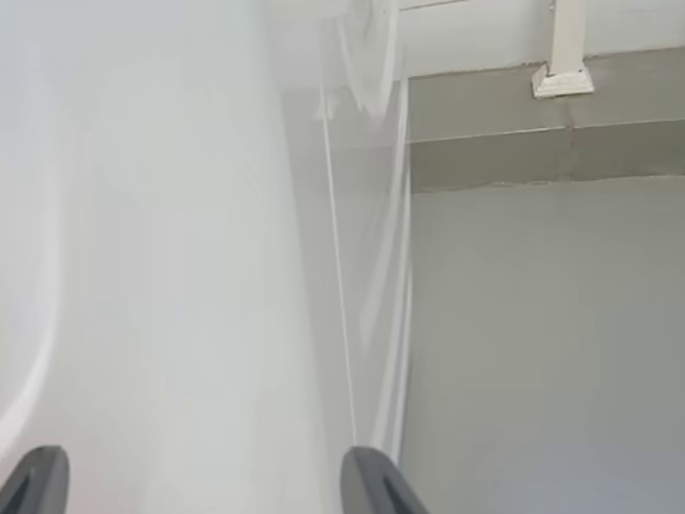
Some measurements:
In camera coordinates, the spot at (488, 264) has a depth of 840 mm.
The spot at (601, 61) lies at roughly 1102 mm from the camera.
The spot at (497, 68) appears at a camera distance of 1065 mm.
Measured from the camera, the spot at (45, 328) is 217 mm away.
Comparing the spot at (633, 241) with the spot at (27, 118), the object at greater depth is the spot at (633, 241).
The 3D distance between the spot at (293, 34) and the spot at (27, 118) comes to 80 mm.
The spot at (293, 34) lies at roughly 176 mm from the camera.
